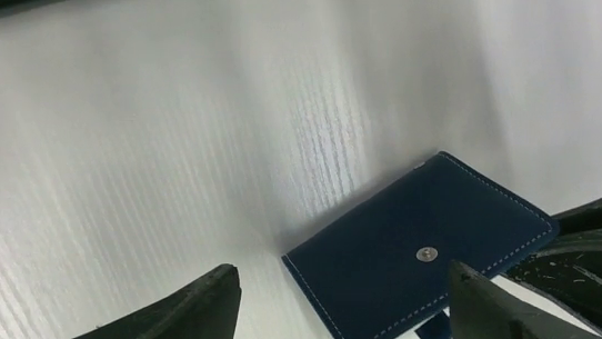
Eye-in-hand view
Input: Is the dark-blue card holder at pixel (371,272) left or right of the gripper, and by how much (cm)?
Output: right 1.3 cm
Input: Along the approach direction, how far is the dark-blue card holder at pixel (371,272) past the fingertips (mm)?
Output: 22 mm
